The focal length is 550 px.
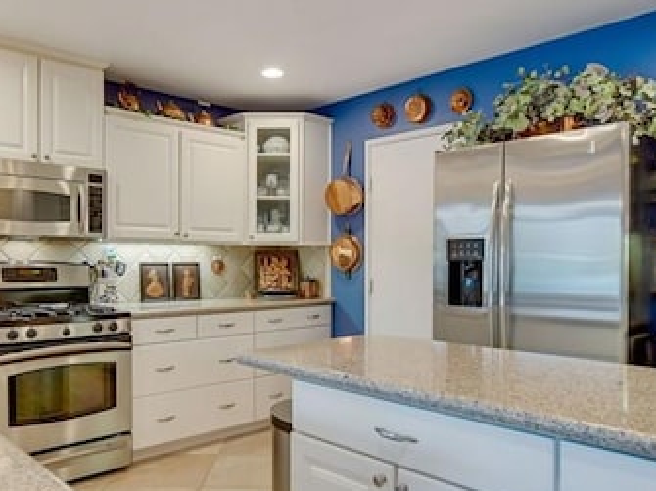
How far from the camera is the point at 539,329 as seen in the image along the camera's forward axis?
2.60 metres

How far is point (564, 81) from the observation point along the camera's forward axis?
3.15m

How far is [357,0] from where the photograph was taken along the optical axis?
2.62 metres

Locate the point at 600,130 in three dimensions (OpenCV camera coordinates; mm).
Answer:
(1166, -497, 2439)

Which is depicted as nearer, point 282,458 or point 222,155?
point 282,458

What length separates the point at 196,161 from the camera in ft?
12.8

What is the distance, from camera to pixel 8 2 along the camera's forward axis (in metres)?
2.54

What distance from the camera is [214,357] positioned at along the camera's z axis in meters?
3.61

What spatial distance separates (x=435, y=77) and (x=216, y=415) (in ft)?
8.76

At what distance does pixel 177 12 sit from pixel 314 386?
2048 mm

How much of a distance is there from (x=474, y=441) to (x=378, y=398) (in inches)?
10.5

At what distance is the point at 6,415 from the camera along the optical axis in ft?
8.91

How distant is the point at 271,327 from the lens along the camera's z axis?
3.92 metres

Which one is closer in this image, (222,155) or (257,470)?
(257,470)

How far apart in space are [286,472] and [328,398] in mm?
579

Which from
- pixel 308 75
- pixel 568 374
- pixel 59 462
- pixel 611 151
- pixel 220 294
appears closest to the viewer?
pixel 568 374

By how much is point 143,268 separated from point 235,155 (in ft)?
3.50

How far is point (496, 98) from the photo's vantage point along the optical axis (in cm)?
333

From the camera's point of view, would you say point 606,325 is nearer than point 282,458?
No

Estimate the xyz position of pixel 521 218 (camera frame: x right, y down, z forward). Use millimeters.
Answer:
(912, -129, 2666)

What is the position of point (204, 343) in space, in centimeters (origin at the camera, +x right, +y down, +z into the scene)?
(-80, 63, 355)

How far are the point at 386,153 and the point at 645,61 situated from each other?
1675mm

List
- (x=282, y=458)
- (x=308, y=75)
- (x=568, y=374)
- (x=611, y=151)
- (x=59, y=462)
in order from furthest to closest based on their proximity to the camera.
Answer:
(x=308, y=75) > (x=59, y=462) > (x=611, y=151) > (x=282, y=458) > (x=568, y=374)
